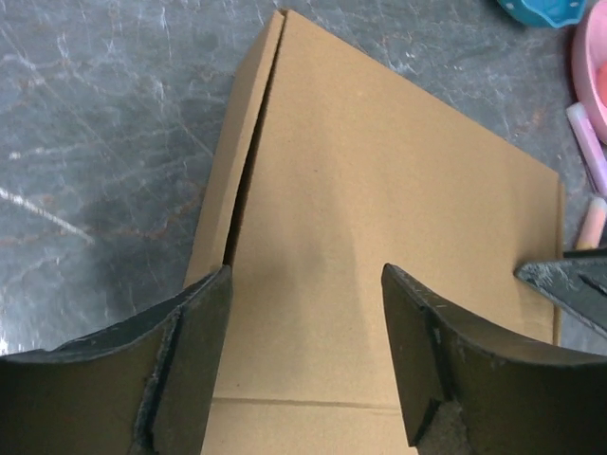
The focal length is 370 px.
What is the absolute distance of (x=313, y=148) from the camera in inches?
6.95

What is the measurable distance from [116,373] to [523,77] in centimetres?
46.5

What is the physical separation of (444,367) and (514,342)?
0.051ft

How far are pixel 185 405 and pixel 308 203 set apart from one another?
0.101 metres

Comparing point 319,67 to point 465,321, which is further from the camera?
point 319,67

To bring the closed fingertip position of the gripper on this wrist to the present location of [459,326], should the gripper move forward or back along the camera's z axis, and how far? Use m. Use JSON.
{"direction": "back", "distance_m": 0.064}

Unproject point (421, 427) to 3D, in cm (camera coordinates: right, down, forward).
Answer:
(3.0, 5.2, 9.7)

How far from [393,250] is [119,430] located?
0.154 meters

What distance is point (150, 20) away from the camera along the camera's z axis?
0.204 metres

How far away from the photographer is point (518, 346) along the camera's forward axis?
0.072 m

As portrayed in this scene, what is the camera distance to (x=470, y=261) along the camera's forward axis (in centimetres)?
22.9

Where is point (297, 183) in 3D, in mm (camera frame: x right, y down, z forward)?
(-5, -21, 170)

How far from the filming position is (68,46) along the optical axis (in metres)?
0.183

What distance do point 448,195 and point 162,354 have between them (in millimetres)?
189

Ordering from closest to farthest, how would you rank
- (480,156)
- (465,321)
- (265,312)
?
1. (465,321)
2. (265,312)
3. (480,156)

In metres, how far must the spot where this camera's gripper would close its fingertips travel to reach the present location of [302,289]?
0.018

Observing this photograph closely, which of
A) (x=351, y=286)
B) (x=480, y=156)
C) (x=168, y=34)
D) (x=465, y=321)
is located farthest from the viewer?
(x=480, y=156)

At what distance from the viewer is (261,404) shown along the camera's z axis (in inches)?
5.87

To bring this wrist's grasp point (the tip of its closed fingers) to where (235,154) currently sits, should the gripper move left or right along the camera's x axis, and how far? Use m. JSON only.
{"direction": "left", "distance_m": 0.030}

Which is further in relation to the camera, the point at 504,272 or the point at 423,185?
the point at 504,272

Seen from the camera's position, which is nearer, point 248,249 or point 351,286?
point 248,249

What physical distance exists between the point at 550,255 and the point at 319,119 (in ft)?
0.706

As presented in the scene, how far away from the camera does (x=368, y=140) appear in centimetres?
19.5

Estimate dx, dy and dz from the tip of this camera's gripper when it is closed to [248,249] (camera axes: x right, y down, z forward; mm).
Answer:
(-23, -10, 6)

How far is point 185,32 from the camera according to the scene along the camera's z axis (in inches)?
8.40

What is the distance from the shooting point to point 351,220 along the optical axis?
0.184 metres

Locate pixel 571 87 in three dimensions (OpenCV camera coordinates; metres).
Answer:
(0.322, -0.173, 0.450)
